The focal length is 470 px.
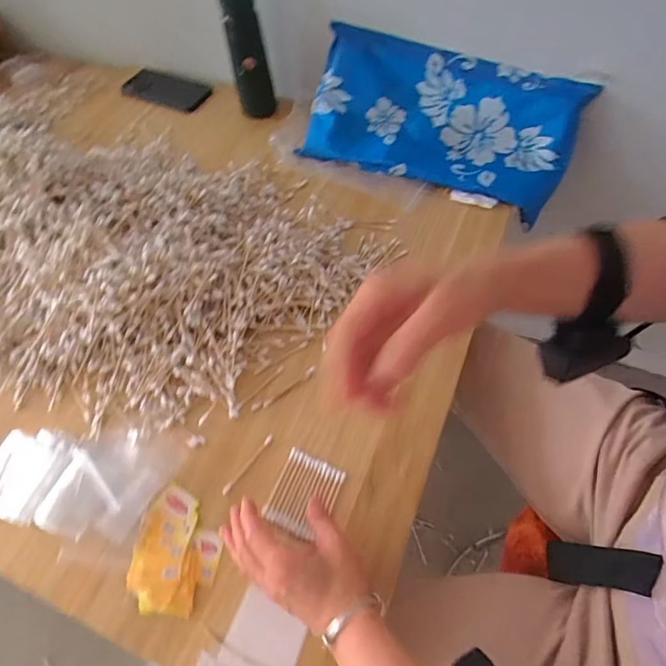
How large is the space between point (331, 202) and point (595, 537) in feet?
1.549

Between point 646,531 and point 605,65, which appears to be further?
point 605,65

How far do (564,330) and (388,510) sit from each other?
0.236m

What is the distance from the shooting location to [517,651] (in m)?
0.413

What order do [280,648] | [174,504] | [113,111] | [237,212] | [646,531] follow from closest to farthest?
1. [646,531]
2. [280,648]
3. [174,504]
4. [237,212]
5. [113,111]

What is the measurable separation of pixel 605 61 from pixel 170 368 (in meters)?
0.573

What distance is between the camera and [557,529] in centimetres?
47.5

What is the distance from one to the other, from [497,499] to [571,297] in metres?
0.744

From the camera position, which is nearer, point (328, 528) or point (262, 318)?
point (328, 528)

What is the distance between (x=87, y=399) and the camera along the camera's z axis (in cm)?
52.1

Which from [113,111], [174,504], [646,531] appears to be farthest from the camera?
[113,111]

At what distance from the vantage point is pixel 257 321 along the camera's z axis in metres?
0.546

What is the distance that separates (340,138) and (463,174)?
17.7cm

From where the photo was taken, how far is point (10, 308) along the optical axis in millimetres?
548

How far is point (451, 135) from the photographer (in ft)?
1.996

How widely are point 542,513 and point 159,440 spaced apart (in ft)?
1.322

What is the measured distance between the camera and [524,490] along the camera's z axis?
51.4 centimetres

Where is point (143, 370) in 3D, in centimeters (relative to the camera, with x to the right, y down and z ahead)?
(-20.6, 3.9, 52.1)

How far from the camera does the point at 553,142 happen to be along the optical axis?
1.870ft

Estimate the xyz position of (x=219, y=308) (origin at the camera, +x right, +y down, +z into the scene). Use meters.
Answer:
(-0.129, -0.029, 0.537)

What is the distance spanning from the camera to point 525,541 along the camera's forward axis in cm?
50.2

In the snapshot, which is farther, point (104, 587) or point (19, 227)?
point (19, 227)

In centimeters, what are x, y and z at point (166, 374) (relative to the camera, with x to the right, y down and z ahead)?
(-18.0, 4.3, 51.9)
